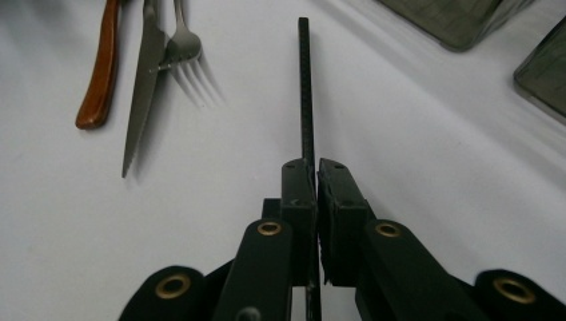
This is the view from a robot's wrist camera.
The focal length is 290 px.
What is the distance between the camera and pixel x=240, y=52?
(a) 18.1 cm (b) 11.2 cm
a
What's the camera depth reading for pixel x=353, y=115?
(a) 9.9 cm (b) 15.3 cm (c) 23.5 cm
b
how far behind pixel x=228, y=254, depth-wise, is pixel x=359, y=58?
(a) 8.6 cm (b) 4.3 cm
b
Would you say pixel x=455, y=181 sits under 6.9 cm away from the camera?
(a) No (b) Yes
a
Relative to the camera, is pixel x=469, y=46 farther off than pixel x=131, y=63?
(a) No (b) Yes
a
